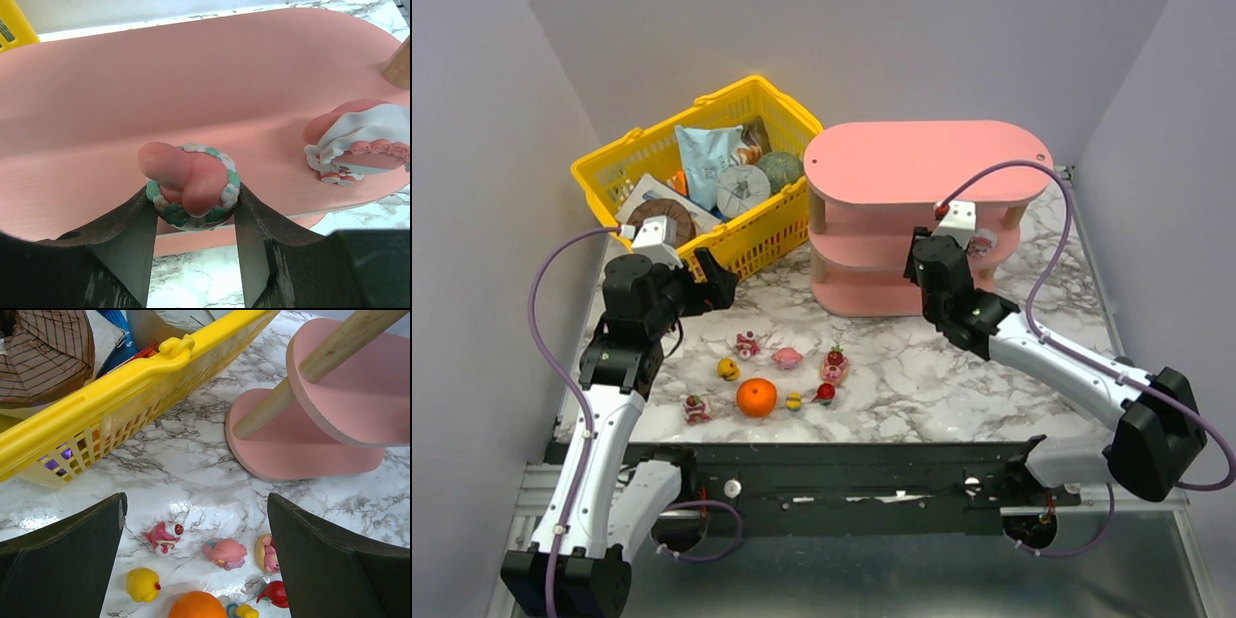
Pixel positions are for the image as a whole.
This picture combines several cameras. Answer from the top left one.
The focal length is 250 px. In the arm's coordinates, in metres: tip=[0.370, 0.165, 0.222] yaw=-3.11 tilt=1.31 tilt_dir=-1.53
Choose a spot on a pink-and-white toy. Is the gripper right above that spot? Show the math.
Pink-and-white toy: at (358, 144)
Going straight down, the gripper lands at: (196, 188)
Error right in the picture ~ 0.077 m
Error up in the picture ~ 0.006 m
Picture right, in the arm's axes = (cos(yaw), sin(yaw)) = (cos(-3.11), sin(-3.11)) = (-1.000, -0.032)
Picture up, in the arm's axes = (-sin(yaw), cos(yaw)) = (0.032, -1.000)
Move = error right * picture right + error up * picture up = 0.077 * (-1.000, -0.032) + 0.006 * (0.032, -1.000) = (-0.077, -0.008) m
New position = tip + move = (0.370, 0.165) + (-0.077, -0.008) = (0.293, 0.157) m
Distance to move = sqrt((-0.077)**2 + (-0.008)**2) = 0.077 m
Lined up (within 0.02 m)? 0.077 >= 0.02, so no
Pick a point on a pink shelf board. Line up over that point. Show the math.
Pink shelf board: at (224, 77)
Going straight down, the gripper lands at: (196, 188)
Error right in the picture ~ 0.021 m
Error up in the picture ~ 0.091 m
Picture right, in the arm's axes = (cos(yaw), sin(yaw)) = (cos(-3.11), sin(-3.11)) = (-1.000, -0.032)
Picture up, in the arm's axes = (-sin(yaw), cos(yaw)) = (0.032, -1.000)
Move = error right * picture right + error up * picture up = 0.021 * (-1.000, -0.032) + 0.091 * (0.032, -1.000) = (-0.018, -0.092) m
New position = tip + move = (0.370, 0.165) + (-0.018, -0.092) = (0.352, 0.073) m
Distance to move = sqrt((-0.018)**2 + (-0.092)**2) = 0.094 m
Lined up to begin with (within 0.02 m)? 0.094 >= 0.02, so no
